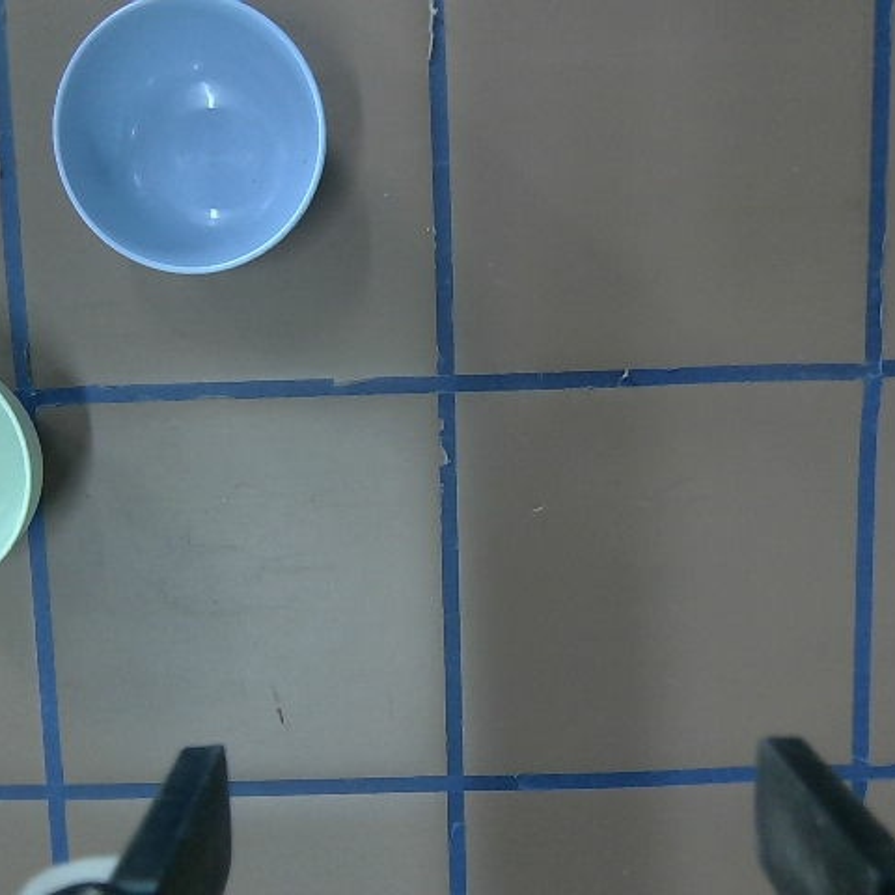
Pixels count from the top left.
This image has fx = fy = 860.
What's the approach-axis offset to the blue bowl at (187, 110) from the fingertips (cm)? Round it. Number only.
33
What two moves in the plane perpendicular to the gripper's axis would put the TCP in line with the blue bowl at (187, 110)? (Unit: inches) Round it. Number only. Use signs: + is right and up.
-5, 8
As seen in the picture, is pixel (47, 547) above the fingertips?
yes
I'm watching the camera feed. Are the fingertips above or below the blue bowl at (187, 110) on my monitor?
below
